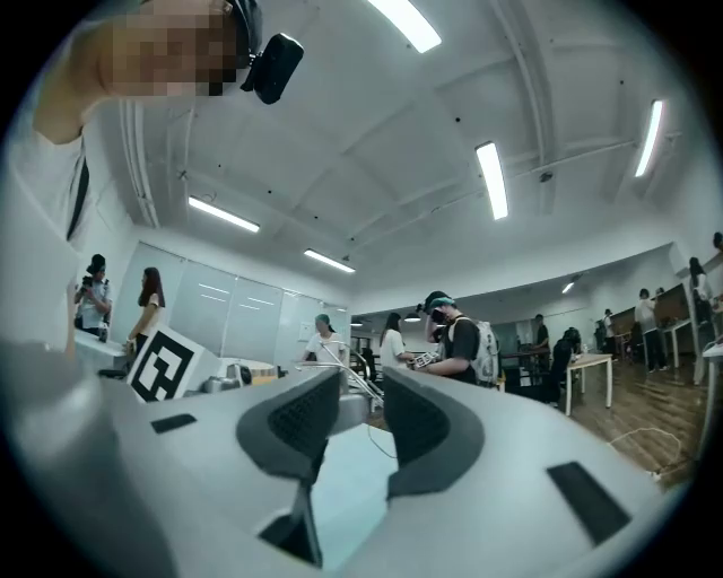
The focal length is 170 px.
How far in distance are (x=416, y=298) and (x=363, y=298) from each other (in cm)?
171.4

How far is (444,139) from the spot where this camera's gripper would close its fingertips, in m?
2.897

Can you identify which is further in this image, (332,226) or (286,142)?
(332,226)

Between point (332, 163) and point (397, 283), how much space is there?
305.1cm

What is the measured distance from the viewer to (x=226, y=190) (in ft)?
8.618

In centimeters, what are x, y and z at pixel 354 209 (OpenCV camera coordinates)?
(-12.9, -156.8, 328.0)

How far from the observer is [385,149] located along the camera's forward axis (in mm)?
2089

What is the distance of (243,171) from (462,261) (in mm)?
4546

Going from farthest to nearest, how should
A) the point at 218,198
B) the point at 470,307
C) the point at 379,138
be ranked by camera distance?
1. the point at 470,307
2. the point at 218,198
3. the point at 379,138

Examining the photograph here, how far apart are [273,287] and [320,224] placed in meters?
1.887

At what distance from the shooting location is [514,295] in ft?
14.049

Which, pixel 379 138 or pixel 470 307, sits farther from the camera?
pixel 470 307

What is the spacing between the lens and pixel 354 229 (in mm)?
3862

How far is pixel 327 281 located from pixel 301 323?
1.485 m

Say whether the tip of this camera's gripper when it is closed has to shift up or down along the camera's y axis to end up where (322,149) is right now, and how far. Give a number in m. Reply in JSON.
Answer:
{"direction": "up", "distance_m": 2.102}

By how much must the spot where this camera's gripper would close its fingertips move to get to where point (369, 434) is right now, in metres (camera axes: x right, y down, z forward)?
(0.051, 0.635, 0.544)

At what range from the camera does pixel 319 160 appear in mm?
2292

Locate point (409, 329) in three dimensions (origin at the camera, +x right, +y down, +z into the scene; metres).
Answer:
(1.644, 1.424, 5.526)

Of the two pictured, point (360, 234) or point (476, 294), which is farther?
point (360, 234)

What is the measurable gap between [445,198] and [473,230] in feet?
3.464

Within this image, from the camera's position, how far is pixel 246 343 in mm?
3186

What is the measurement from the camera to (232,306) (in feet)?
10.352

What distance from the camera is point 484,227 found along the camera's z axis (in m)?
2.976

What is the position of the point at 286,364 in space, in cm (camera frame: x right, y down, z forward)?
(-175.2, 183.1, 365.6)

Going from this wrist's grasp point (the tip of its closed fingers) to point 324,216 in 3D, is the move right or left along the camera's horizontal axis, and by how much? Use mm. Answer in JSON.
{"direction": "left", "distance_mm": 760}

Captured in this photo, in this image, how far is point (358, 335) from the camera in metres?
5.797

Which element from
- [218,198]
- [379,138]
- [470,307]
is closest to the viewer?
[379,138]
